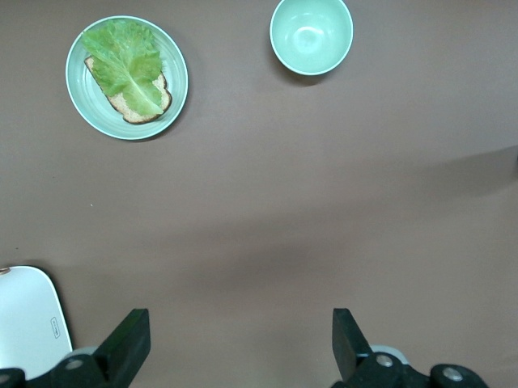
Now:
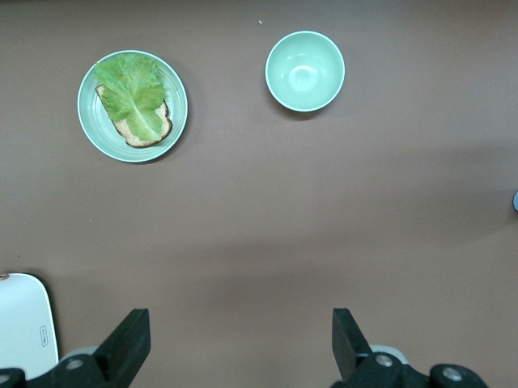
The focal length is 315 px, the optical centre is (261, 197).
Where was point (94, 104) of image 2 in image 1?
[84, 78]
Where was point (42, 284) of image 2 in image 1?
[46, 275]
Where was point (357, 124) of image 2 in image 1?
[365, 87]
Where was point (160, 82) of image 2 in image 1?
[156, 51]
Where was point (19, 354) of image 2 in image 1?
[32, 347]
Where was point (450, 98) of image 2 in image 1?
[458, 55]
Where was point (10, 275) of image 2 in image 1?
[11, 268]
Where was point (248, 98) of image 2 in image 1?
[251, 64]
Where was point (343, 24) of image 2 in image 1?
out of view
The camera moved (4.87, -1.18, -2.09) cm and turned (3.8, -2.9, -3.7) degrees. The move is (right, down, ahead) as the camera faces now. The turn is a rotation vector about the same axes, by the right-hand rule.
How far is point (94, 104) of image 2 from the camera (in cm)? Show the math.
Same point in image 1: (84, 78)
Lens distortion: small
Without the rotation = (84, 78) rotated by (-3.8, 2.9, 3.7) degrees = (115, 94)
Disparity in x = 115 - 94 = 21 px
Pixels from centre = 115 - 261 = -146 px
Depth = (focal length * move right - pixels from centre * move ahead) / disparity = (315 * 4.87 - (-146) * (-2.09)) / 21 = (1534.05 - 305.14) / 21 = 1228.91 / 21 = 58.5 cm
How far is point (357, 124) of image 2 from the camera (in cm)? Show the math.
Same point in image 1: (365, 87)
Lens distortion: small
Without the rotation = (365, 87) rotated by (-3.8, 2.9, 3.7) degrees = (387, 116)
Disparity in x = 387 - 357 = 30 px
Pixels from centre = 387 - 261 = 126 px
Depth = (focal length * move right - pixels from centre * move ahead) / disparity = (315 * 4.87 - 126 * (-2.09)) / 30 = (1534.05 - (-263.34)) / 30 = 1797.39 / 30 = 59.9 cm
